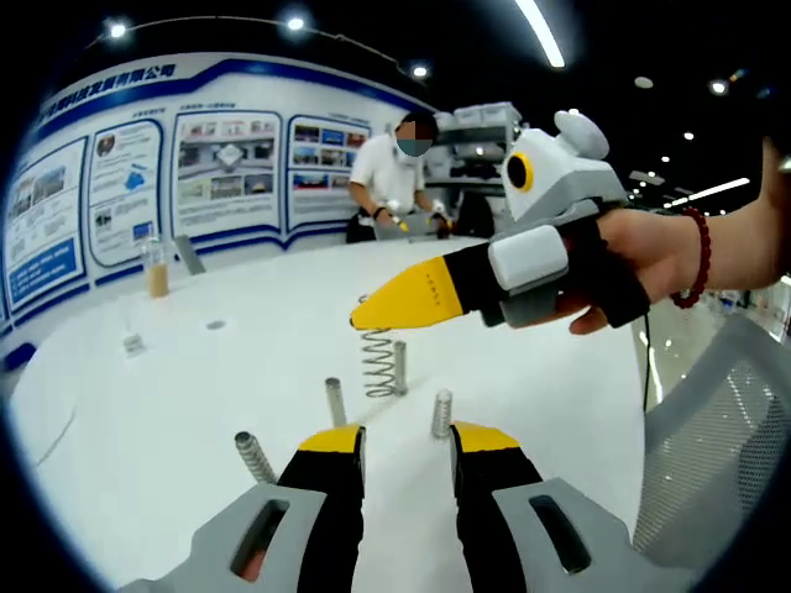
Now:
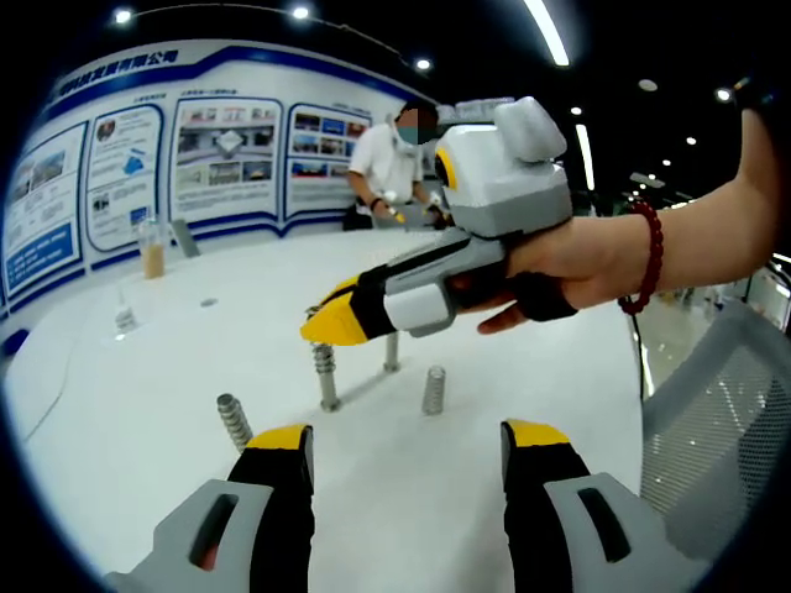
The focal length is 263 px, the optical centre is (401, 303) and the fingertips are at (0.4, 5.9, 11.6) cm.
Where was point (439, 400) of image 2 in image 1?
[447, 424]
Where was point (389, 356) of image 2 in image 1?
[399, 380]
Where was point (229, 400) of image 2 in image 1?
[246, 438]
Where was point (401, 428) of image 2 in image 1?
[409, 452]
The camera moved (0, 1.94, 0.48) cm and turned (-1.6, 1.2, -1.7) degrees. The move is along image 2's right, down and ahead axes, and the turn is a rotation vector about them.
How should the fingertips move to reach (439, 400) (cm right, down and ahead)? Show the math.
Match in image 1: (447, 424)
Lens distortion: too large to triangulate
Estimated depth: about 20.7 cm
Right of the camera: about 3.2 cm
Down from the camera: about 8.1 cm
From the fingertips = (right, down, depth) - fingertips = (3.2, 8.1, 20.7) - (0.4, 5.9, 11.6) = (2.8, 2.2, 9.1) cm
Between the fingers? no
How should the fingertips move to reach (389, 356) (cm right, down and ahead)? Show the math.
Match in image 1: (399, 380)
Lens distortion: too large to triangulate
Estimated depth: about 25.0 cm
Right of the camera: about -1.1 cm
Down from the camera: about 5.2 cm
From the fingertips = (right, down, depth) - fingertips = (-1.1, 5.2, 25.0) - (0.4, 5.9, 11.6) = (-1.5, -0.7, 13.4) cm
Between the fingers? no
